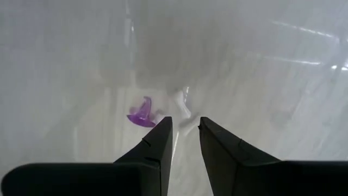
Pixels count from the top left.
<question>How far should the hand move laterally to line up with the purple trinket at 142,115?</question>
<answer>0.036 m to the left, more or less.</answer>
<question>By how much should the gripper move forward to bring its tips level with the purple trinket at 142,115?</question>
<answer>Roughly 0.039 m ahead of the tips.</answer>
